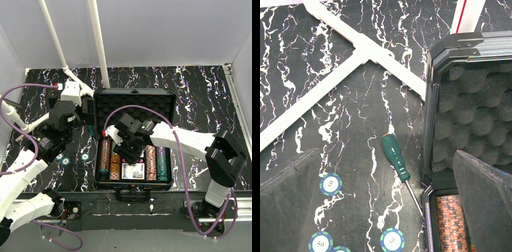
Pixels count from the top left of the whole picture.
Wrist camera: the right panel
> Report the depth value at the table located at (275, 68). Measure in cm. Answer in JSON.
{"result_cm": 49.8}
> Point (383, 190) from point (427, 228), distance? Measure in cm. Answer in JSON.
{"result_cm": 10.1}
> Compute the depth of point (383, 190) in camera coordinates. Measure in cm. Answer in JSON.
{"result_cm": 39.4}
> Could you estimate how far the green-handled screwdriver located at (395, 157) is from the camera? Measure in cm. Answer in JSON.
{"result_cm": 39.3}
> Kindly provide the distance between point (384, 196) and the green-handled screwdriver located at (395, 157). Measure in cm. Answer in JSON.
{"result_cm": 7.0}
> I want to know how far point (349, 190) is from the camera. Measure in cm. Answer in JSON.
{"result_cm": 39.7}
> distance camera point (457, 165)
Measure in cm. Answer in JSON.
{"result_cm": 14.1}
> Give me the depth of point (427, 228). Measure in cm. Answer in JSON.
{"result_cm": 32.5}
